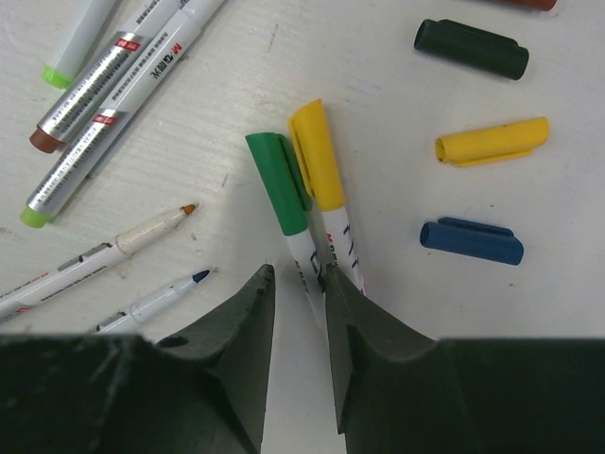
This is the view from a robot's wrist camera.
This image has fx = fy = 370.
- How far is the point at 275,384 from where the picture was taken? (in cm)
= 16.9
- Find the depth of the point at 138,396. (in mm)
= 33
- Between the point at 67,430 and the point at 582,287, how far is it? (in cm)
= 20.2
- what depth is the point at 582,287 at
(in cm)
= 16.7
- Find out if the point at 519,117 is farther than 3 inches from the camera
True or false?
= True.
